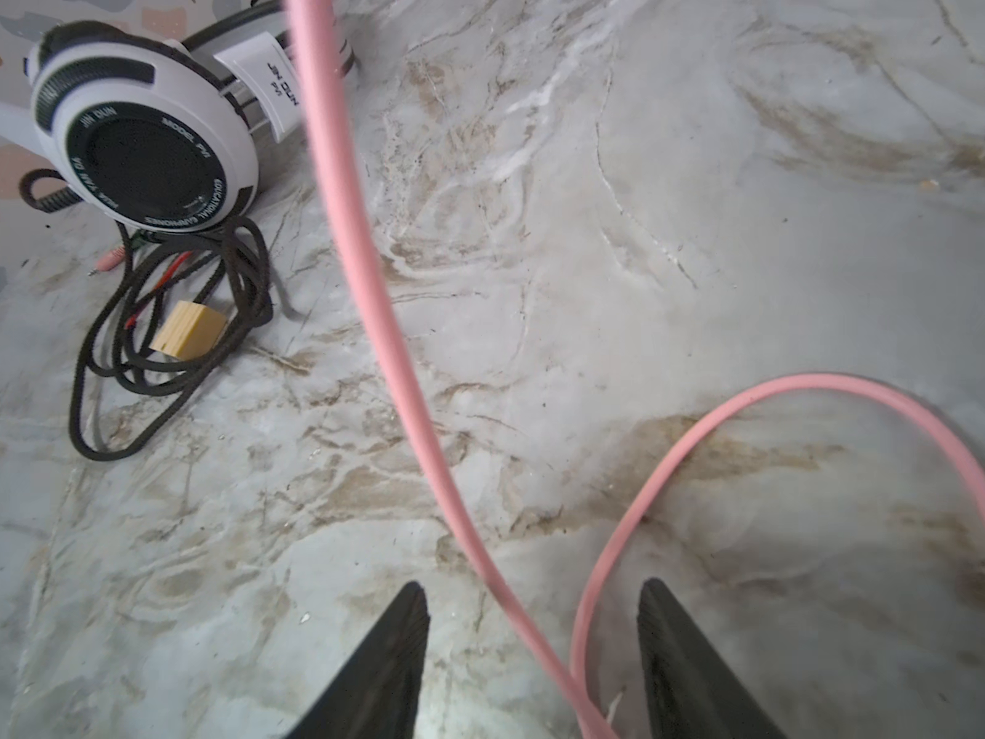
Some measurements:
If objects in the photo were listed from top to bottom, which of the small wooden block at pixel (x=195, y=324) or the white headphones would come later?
The small wooden block.

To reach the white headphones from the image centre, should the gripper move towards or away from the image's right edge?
Away from.

